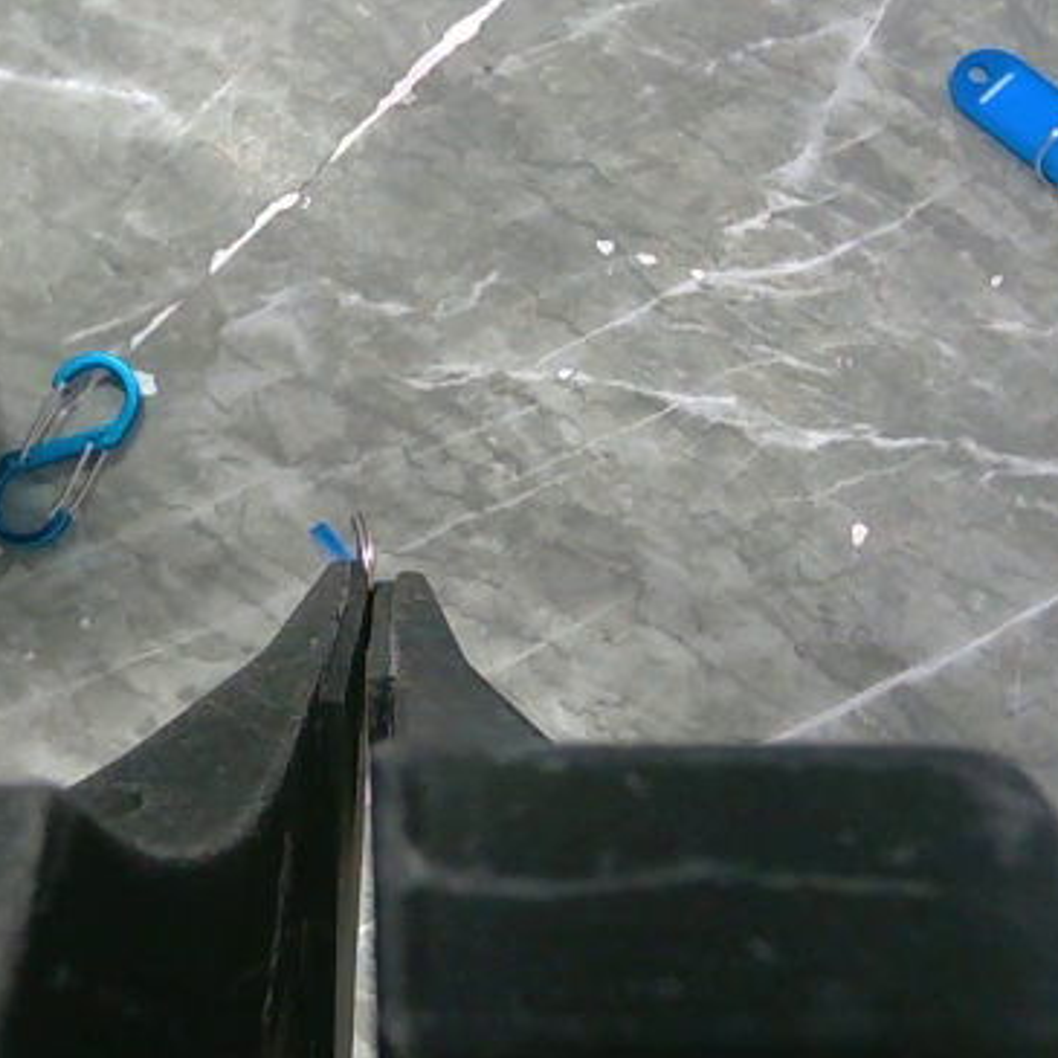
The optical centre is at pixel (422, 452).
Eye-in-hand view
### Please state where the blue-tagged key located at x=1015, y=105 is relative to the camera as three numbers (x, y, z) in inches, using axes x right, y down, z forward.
(6.0, -3.5, 11.4)

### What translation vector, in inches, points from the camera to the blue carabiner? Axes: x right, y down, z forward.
(-3.2, 0.0, 10.8)

